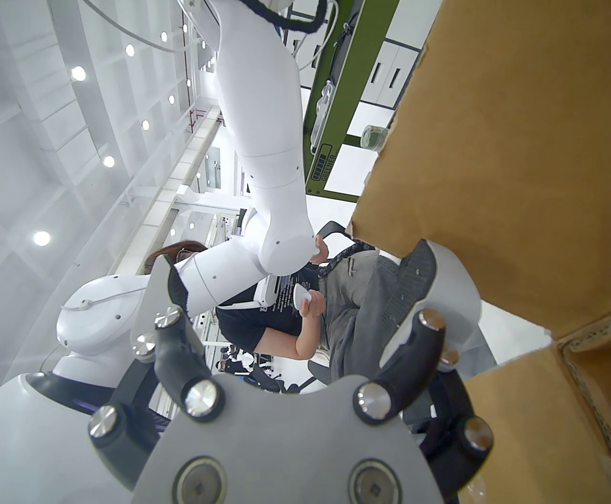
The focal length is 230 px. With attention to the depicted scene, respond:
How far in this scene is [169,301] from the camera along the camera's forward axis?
0.093 metres

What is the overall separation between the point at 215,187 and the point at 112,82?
2983 millimetres

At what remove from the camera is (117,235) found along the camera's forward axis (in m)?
4.418

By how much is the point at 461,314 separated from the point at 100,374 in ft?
1.257

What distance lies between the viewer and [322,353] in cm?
81.8

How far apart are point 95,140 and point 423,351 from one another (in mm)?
5745

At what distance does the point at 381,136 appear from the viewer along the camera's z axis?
72.6 centimetres

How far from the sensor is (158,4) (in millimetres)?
4296

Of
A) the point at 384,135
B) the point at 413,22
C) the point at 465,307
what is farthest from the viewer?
the point at 413,22

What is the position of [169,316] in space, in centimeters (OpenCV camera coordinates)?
(-4.6, 2.6, 8.0)

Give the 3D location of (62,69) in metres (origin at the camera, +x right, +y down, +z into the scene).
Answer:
(-3.655, -2.720, 3.126)

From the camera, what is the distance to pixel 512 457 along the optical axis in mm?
105

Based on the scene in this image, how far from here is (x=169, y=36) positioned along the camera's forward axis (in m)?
4.812

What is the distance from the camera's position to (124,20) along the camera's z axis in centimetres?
370.5

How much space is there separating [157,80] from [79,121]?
6.927 feet

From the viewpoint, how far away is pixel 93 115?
3.760 meters

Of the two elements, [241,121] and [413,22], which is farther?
[413,22]

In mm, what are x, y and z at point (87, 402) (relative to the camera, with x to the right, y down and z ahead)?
(-235, 178, 233)

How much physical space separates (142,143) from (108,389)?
240.62 inches

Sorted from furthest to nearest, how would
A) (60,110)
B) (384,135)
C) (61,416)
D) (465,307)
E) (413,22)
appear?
1. (60,110)
2. (413,22)
3. (384,135)
4. (61,416)
5. (465,307)

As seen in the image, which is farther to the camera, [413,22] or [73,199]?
[73,199]

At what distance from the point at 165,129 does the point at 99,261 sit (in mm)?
3417

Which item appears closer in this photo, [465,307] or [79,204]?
[465,307]
